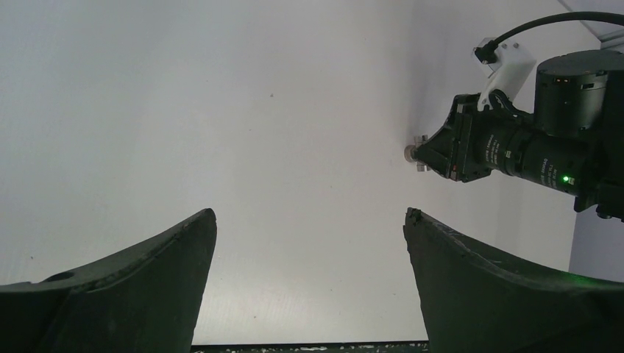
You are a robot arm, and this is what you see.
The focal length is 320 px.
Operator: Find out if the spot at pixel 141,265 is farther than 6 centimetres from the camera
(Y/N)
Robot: Y
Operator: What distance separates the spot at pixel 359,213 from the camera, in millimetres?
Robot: 430 millimetres
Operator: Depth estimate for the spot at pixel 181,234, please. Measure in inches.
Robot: 4.3 inches
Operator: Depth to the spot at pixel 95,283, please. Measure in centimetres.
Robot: 6.8 centimetres
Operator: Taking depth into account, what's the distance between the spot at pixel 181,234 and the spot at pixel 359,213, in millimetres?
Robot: 339 millimetres
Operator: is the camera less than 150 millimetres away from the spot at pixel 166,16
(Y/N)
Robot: N
